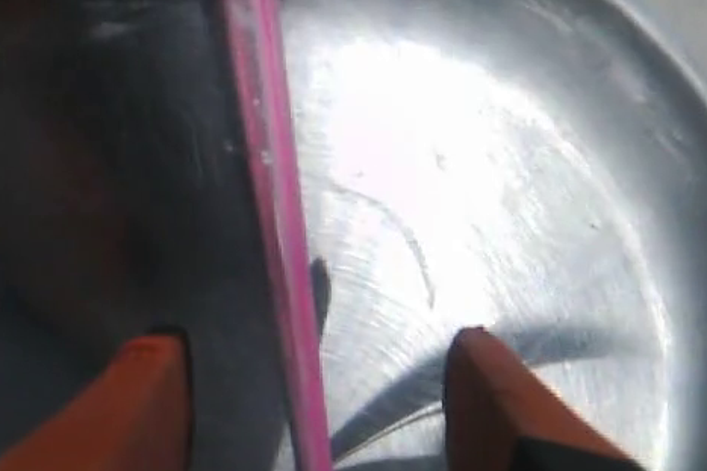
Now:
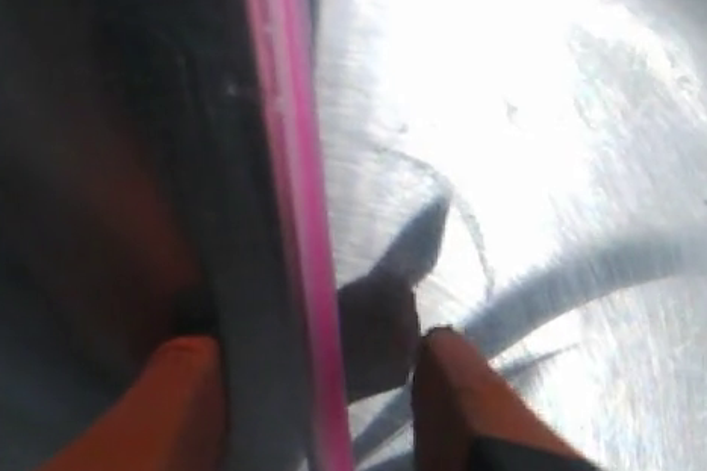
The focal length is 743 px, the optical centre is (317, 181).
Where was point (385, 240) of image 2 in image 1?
[347, 261]
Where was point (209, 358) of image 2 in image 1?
on the gripper
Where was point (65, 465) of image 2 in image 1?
on the gripper
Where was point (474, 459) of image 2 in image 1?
on the gripper
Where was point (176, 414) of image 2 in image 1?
on the gripper
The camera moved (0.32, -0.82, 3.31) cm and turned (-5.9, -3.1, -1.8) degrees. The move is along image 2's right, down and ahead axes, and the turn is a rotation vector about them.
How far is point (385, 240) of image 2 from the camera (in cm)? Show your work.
In image 1: (347, 261)
Lens distortion: small
Corrected for the turn = (347, 261) rotated by (5.9, 3.1, 1.8) degrees = (386, 186)
Shift in y = 186 - 240 = -54 px
Pixels from centre = 186 - 181 = 5 px
Depth = (focal length * move down - pixels from centre * move ahead) / shift = (743 * (-0.82) - 5 * 3.31) / (-54) = (-609.26 - 16.55) / (-54) = -625.81 / (-54) = 11.6 cm
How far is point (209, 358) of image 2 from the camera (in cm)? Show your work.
In image 1: it moves with the camera, so can't triangulate
Estimated depth ~ 10.2 cm
